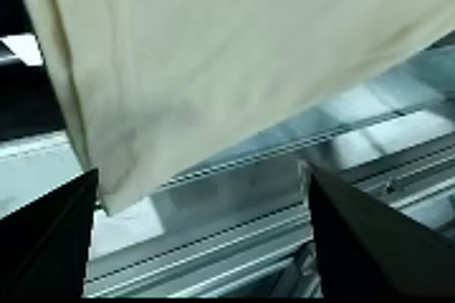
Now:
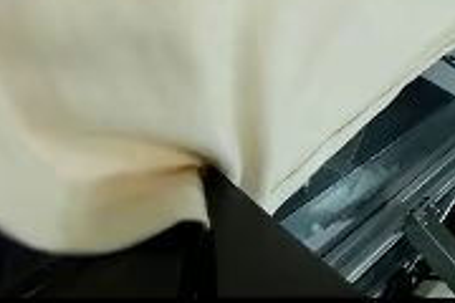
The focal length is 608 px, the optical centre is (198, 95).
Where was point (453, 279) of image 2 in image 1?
out of view
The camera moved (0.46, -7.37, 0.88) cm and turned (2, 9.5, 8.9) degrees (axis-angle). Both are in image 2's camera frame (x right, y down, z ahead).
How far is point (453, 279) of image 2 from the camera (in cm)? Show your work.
In image 1: out of view, so can't triangulate
Depth by eye ≈ 39.3 cm
